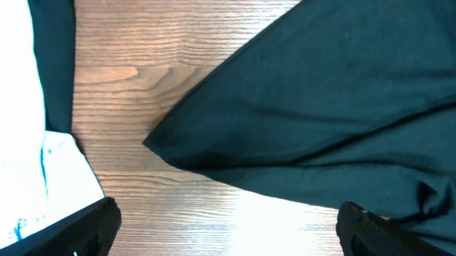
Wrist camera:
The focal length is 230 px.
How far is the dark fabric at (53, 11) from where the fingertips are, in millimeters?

It's 268 millimeters.

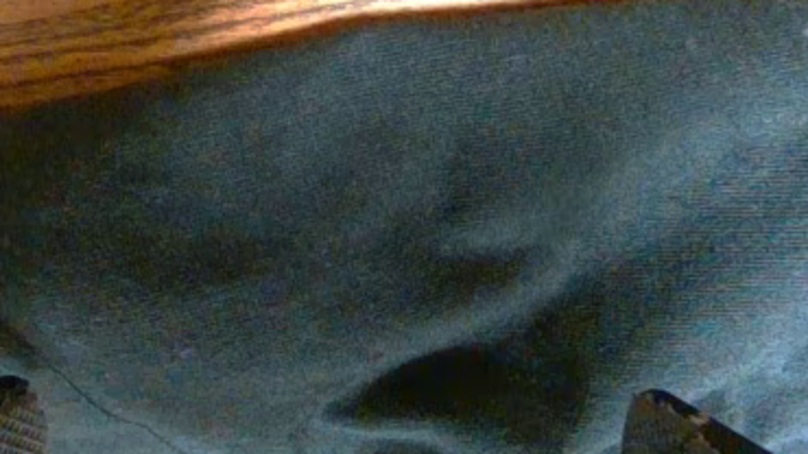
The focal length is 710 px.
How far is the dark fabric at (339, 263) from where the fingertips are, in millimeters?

It's 30 millimeters.

